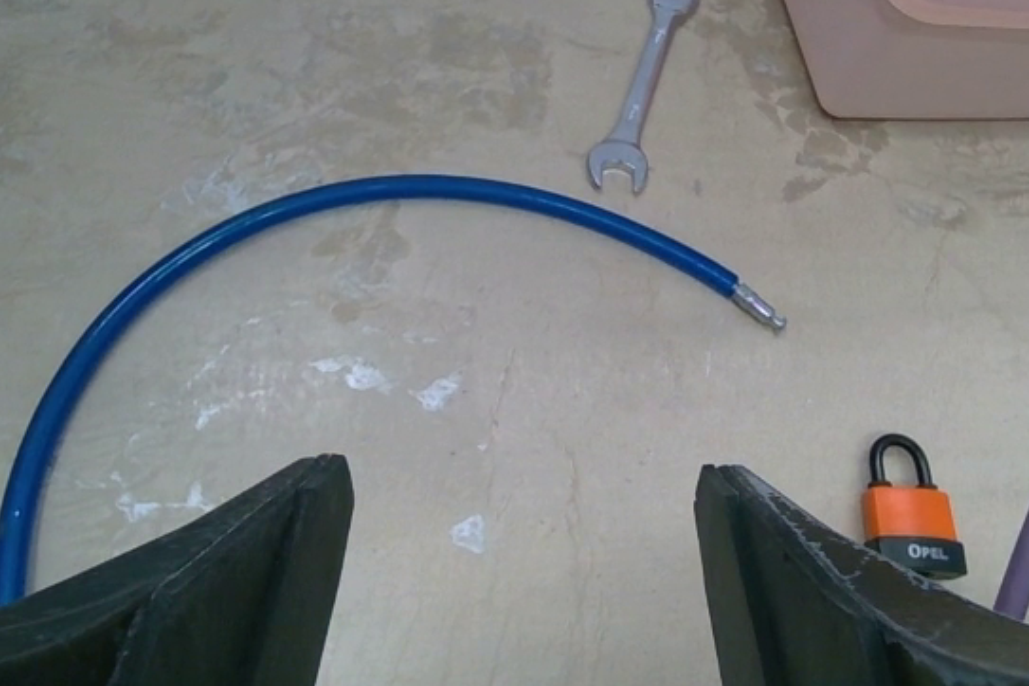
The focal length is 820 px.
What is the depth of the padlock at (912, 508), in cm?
42.4
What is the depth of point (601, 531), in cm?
38.7
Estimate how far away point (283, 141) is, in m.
0.436
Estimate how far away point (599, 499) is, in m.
0.392
